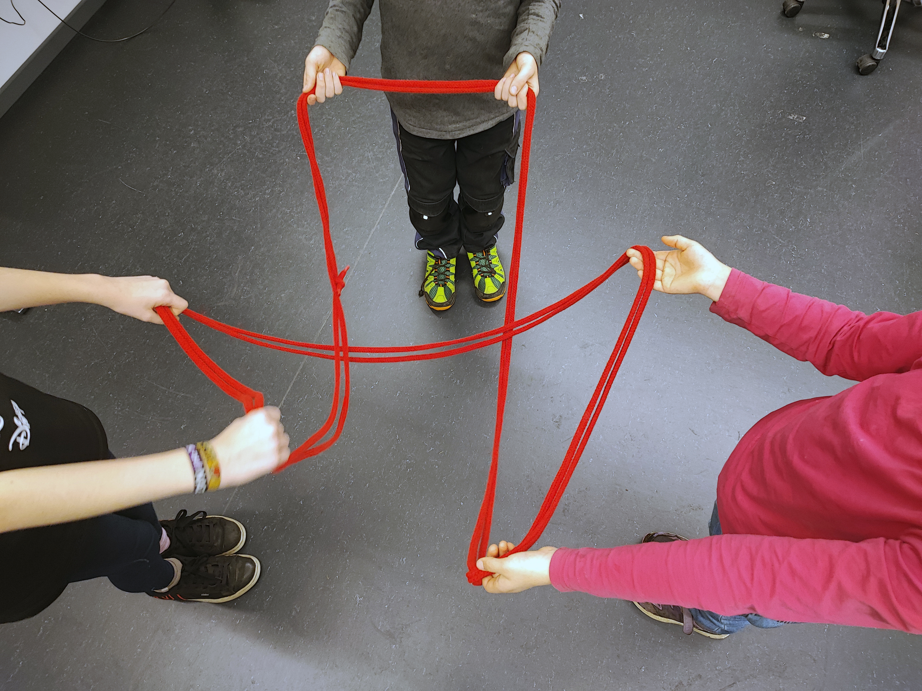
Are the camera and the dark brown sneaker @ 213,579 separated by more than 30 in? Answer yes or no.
Yes.

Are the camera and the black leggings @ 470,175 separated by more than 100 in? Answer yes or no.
No.

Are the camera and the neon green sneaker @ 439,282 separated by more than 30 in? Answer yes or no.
Yes.

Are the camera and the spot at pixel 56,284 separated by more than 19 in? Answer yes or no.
Yes.

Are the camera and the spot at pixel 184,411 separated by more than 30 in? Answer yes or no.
Yes.

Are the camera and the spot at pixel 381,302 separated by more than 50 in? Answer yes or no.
Yes.

